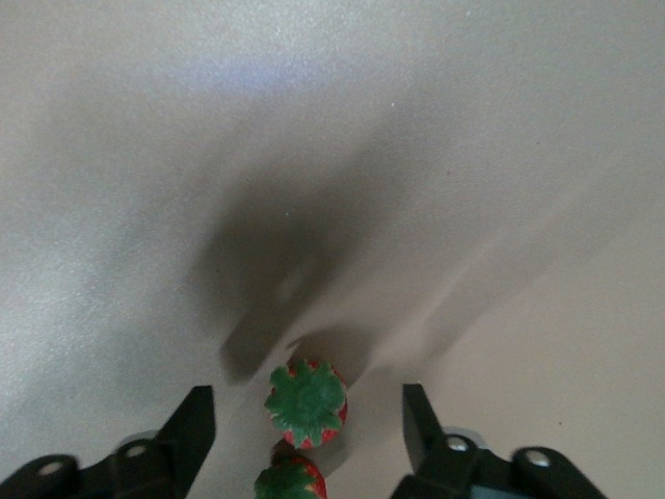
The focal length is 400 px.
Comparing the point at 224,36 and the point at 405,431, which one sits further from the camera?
the point at 405,431

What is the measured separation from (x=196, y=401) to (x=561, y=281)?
5.88 inches

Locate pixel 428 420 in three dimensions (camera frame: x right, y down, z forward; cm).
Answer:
(2.9, 5.3, 12.5)

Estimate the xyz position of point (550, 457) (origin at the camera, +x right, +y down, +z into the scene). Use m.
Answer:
(0.053, 0.051, 0.098)

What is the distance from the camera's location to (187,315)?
14.8 centimetres

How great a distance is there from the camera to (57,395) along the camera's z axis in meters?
0.152

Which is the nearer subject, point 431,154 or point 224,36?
point 224,36

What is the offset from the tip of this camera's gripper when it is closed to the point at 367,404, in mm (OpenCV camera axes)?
(25, 8, 12)

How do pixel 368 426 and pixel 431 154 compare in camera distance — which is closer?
pixel 431 154

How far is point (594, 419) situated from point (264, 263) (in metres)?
0.183

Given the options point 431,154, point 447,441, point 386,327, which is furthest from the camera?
point 386,327

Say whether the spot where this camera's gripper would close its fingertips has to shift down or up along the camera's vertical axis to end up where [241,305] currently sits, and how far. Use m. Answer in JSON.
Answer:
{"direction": "up", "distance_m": 0.040}

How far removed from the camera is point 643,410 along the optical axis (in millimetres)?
201

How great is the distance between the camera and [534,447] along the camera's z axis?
0.104m

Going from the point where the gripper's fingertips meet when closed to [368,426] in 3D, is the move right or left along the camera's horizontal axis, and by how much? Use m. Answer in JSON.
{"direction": "right", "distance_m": 0.026}

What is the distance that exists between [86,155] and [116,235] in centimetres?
2.7

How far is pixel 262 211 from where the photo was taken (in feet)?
0.451

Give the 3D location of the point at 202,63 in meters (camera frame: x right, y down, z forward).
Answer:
(-0.039, -0.055, 0.118)

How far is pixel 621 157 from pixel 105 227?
18.5 centimetres

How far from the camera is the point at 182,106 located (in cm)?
12.2

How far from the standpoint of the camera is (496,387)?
0.182m

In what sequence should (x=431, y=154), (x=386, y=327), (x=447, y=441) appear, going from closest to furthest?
1. (x=447, y=441)
2. (x=431, y=154)
3. (x=386, y=327)

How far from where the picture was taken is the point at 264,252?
14.3 cm

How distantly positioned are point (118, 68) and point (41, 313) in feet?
0.290

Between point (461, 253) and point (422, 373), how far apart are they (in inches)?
2.23

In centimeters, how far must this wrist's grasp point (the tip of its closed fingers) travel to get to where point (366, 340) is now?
3.3

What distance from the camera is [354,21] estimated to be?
12.0 centimetres
